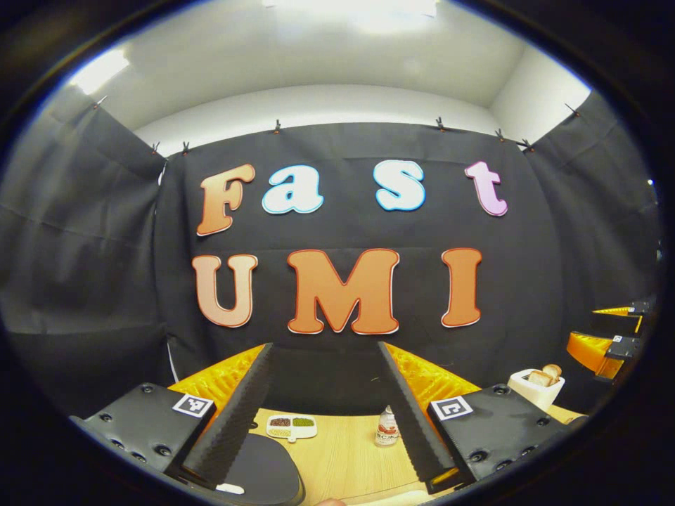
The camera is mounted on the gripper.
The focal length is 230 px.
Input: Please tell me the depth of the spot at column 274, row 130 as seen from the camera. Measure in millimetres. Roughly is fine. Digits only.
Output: 947
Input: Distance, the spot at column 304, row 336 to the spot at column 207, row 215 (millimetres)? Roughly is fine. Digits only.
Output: 736
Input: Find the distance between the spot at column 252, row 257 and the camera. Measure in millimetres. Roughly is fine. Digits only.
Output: 806
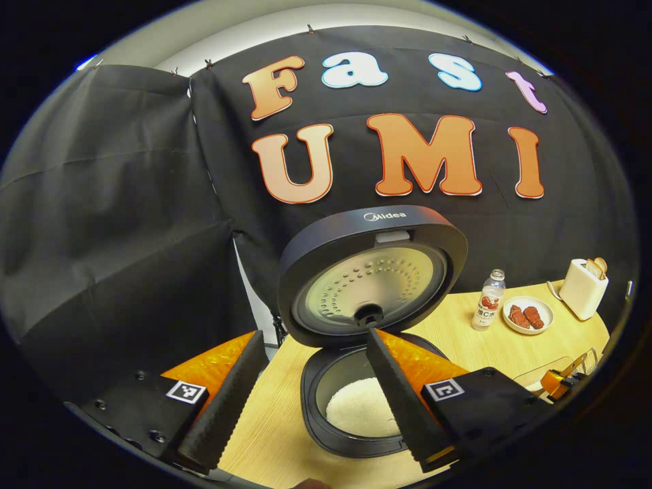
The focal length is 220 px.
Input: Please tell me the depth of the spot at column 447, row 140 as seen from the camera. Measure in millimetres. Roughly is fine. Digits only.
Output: 530
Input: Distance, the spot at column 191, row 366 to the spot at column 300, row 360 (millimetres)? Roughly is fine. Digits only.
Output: 527
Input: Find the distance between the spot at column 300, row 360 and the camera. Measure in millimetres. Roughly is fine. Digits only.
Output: 517
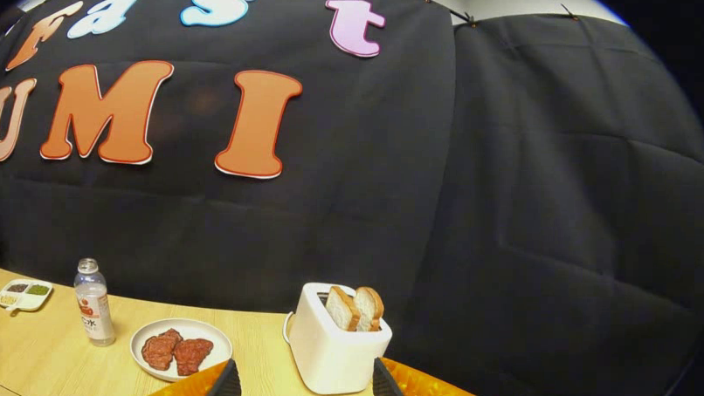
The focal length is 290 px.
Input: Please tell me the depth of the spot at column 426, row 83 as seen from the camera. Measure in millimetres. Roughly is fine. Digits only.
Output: 788
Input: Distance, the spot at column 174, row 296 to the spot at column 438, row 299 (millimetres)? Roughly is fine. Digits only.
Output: 732
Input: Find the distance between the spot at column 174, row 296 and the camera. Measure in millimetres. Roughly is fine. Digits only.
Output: 577
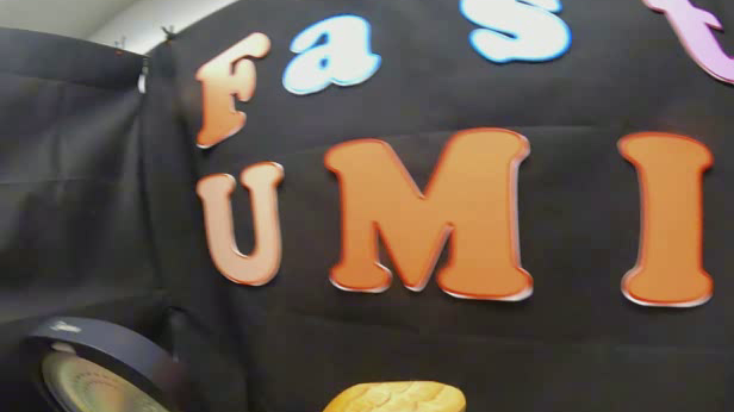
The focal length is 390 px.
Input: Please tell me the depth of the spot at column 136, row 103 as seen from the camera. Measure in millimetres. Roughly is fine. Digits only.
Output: 1136
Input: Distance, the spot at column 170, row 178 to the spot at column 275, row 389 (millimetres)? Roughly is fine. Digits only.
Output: 721
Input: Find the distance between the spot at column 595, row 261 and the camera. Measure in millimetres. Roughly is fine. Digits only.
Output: 513
